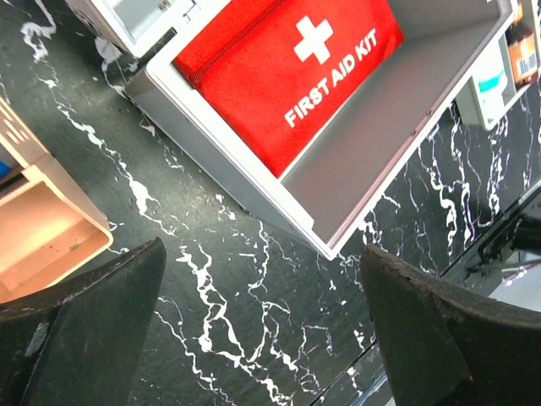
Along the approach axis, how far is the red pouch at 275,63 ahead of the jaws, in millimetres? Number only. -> 174
